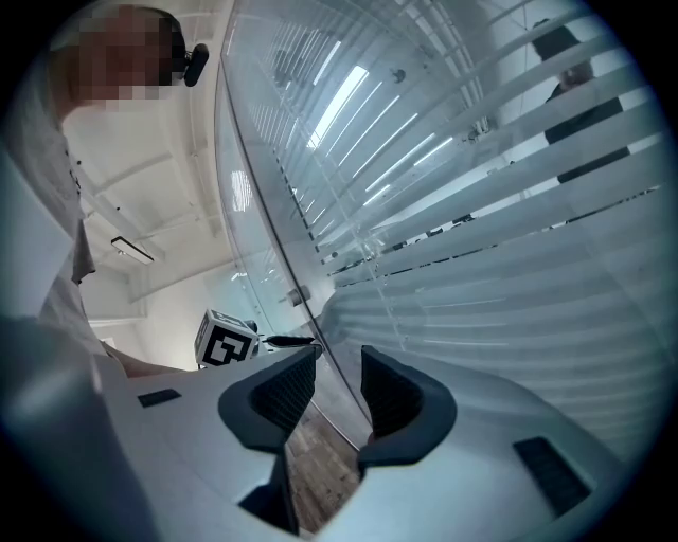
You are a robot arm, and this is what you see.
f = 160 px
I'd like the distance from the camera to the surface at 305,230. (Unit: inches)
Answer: 10.2 in or so.
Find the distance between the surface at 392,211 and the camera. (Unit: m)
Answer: The surface at 392,211 sits about 0.126 m away.
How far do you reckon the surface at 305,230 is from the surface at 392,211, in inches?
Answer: About 6.5 in.
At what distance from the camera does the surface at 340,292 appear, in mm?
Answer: 237 mm, roughly.
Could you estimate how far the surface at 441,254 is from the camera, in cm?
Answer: Estimated at 10.5 cm.
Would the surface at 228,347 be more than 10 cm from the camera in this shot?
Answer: yep
